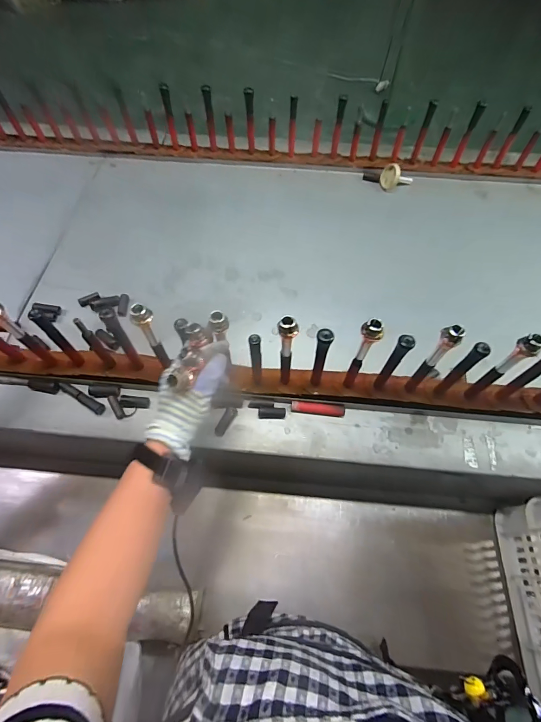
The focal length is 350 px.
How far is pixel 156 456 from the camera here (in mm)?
406

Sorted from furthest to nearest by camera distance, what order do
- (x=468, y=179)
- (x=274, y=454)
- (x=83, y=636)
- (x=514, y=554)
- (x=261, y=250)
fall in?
(x=468, y=179)
(x=261, y=250)
(x=514, y=554)
(x=274, y=454)
(x=83, y=636)

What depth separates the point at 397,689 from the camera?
249 mm

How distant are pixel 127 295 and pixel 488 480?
0.820 metres

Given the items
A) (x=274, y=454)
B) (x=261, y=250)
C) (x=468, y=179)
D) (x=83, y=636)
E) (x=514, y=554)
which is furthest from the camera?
(x=468, y=179)

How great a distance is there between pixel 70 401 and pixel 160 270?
0.326 meters

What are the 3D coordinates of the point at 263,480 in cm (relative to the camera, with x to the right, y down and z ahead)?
(-1.6, 26.4, 76.2)

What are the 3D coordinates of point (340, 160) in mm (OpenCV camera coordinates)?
(190, -545, 938)

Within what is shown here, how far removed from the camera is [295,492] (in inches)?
29.67

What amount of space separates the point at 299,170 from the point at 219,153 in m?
0.222

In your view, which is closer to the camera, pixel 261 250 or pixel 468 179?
pixel 261 250

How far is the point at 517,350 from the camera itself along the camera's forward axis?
461 mm

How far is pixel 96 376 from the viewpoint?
0.606 m

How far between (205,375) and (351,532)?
1.568 feet

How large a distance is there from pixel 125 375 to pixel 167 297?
192 millimetres

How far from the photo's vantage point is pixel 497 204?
0.957 meters

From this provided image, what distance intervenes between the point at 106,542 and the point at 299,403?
341 millimetres

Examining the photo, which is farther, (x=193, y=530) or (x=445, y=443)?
(x=193, y=530)

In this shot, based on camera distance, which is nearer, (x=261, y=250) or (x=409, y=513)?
(x=409, y=513)

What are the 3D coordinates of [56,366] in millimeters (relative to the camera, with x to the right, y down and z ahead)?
(-379, 9, 612)

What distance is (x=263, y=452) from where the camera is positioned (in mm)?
562

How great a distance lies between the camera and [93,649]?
30.1 cm

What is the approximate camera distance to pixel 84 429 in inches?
23.37
